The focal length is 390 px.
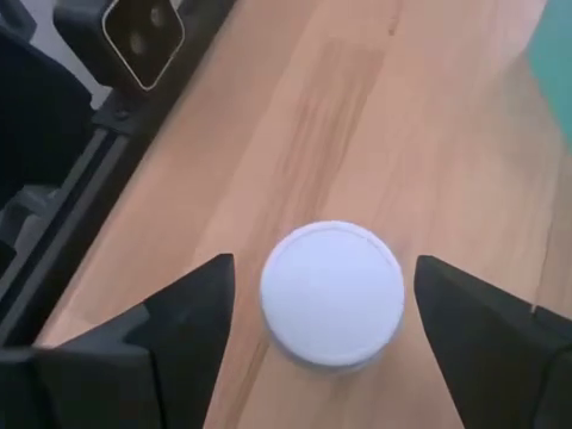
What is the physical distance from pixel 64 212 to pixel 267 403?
0.13 metres

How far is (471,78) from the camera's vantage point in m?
0.20

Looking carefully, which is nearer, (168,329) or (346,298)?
(168,329)

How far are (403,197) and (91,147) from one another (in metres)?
0.16

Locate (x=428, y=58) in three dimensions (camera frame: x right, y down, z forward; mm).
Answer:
(76, -83, 206)

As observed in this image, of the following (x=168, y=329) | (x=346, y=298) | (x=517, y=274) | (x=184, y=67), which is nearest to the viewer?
(x=168, y=329)

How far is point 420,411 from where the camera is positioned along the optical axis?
0.14 metres

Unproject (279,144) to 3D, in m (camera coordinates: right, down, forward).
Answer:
(-0.003, -0.035, 0.194)

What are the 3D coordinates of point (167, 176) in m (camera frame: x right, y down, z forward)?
(-0.059, -0.019, 0.194)

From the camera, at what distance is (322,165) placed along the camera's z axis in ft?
0.62

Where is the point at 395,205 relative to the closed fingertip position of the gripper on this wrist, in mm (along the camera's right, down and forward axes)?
(38, -23, 68)

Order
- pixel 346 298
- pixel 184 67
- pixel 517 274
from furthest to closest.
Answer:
pixel 184 67
pixel 517 274
pixel 346 298

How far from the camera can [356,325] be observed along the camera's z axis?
0.09m

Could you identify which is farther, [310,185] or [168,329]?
[310,185]

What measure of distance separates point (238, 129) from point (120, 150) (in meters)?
0.06

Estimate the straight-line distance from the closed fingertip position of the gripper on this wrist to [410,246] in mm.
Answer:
74

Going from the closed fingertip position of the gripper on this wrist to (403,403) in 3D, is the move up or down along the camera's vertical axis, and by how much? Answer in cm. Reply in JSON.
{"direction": "down", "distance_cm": 5.3}

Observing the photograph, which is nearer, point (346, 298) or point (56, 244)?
point (346, 298)

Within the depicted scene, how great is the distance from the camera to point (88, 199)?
0.19 m

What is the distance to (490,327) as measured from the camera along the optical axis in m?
0.07

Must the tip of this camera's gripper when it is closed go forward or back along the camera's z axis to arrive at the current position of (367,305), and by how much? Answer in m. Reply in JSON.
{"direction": "back", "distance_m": 0.018}

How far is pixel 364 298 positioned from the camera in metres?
0.09

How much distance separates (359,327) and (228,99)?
15.5cm

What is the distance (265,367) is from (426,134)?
131 mm

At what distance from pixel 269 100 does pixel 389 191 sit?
7.9 centimetres

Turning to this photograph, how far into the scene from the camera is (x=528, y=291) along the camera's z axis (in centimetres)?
15.8

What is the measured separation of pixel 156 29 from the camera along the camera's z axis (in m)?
0.19
